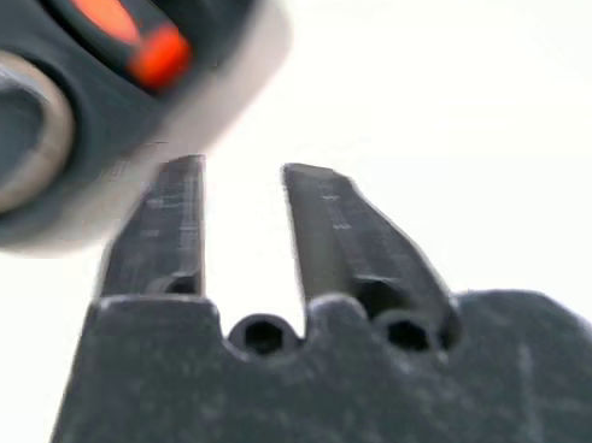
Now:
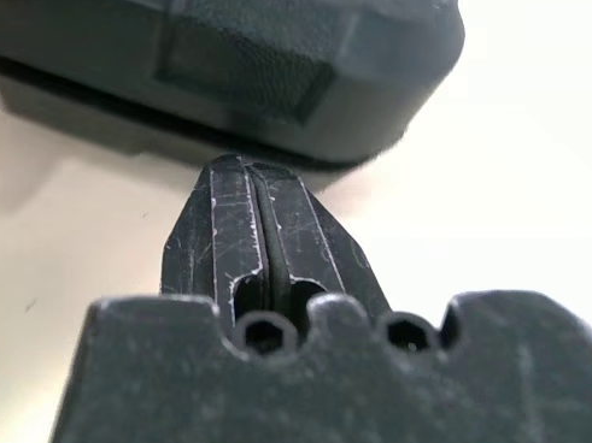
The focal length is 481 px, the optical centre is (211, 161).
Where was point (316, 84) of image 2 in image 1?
moved
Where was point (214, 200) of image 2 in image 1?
on the gripper
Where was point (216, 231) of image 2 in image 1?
on the gripper
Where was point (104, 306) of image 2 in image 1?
on the gripper
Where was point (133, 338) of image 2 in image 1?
on the gripper
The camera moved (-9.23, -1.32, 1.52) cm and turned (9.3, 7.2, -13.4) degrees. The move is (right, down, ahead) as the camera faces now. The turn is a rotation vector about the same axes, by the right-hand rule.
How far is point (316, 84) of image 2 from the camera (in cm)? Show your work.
Match in image 1: it moved, so can't triangulate
Depth by eye ≈ 8.8 cm
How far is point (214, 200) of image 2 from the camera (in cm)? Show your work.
Match in image 1: it moves with the camera, so can't triangulate
Depth by eye ≈ 7.5 cm
